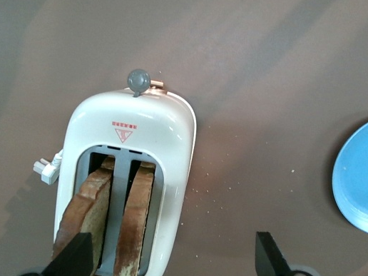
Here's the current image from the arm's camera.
fingers to the toaster near (169, 144) forward along the tool axis: 4.4 inches
fingers to the outer slice near (87, 209) forward along the tool axis: 2.5 inches
sideways alignment to the toaster near (169, 144): left by 0.5 inches
the outer slice near (87, 209) L/R of the jaws: left
Cam-frame gripper up/down to face the toaster near (169, 144): up
